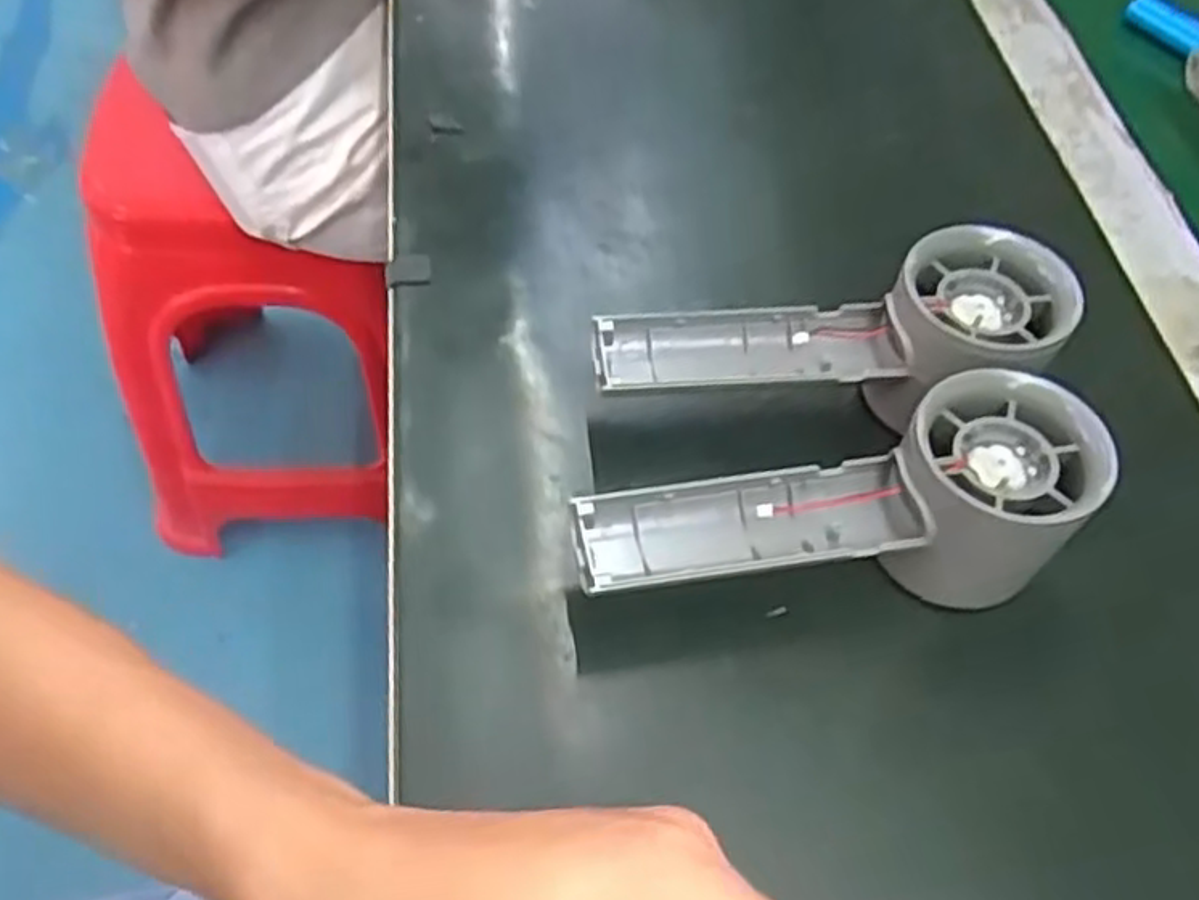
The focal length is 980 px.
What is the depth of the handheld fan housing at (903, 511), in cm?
31.3
